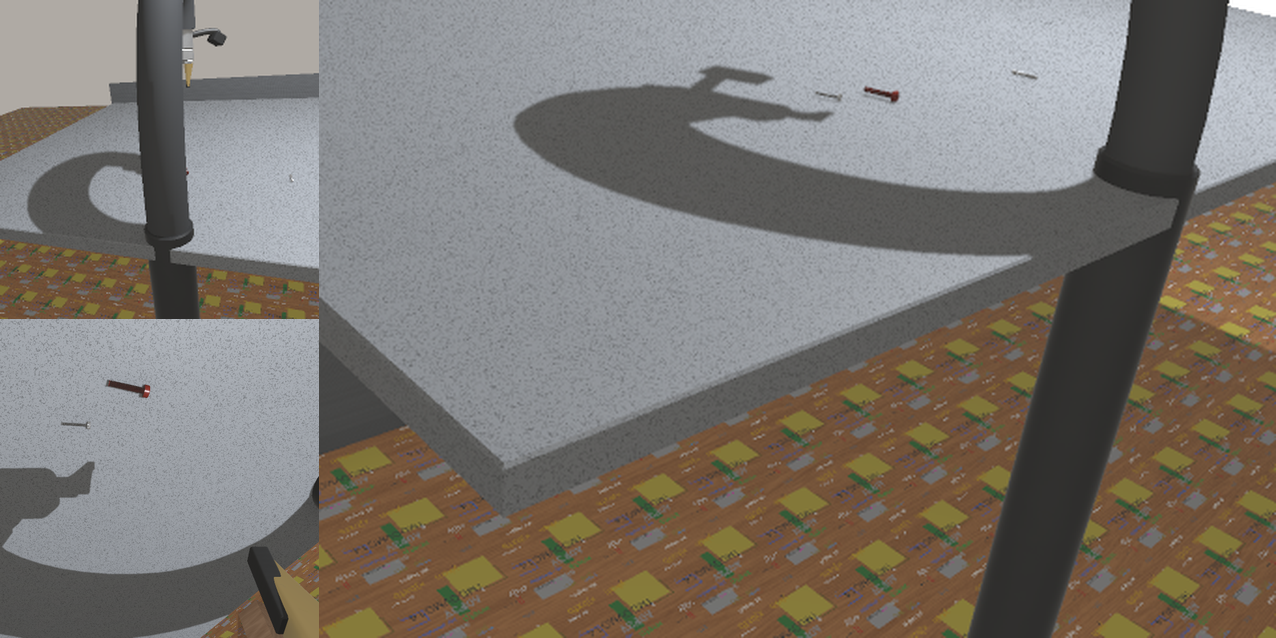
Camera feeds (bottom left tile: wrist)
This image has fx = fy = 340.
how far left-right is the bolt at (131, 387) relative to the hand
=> 0.6 centimetres to the right
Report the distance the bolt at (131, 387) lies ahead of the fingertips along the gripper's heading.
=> approx. 20.8 centimetres
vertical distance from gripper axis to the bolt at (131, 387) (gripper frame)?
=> 0.4 centimetres up
